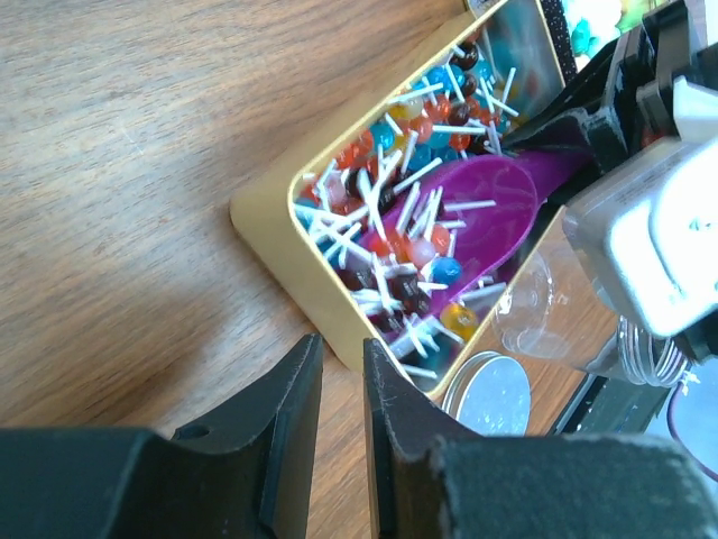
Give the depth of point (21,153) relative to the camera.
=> In camera coordinates, point (21,153) has a depth of 5.5 inches.
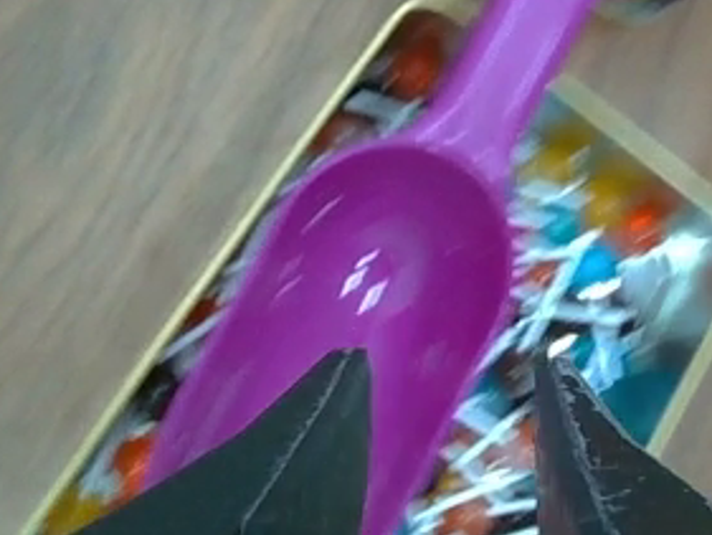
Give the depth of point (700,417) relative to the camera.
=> In camera coordinates, point (700,417) has a depth of 11.7 inches.
